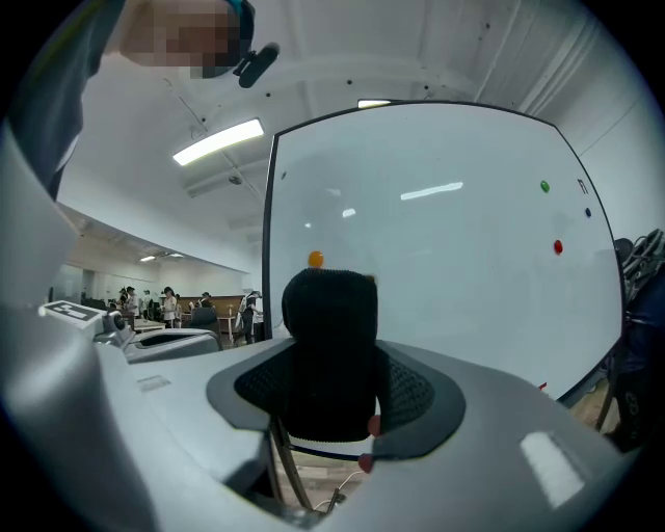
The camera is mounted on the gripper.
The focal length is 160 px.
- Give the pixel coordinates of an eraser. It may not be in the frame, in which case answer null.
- (329, 333)
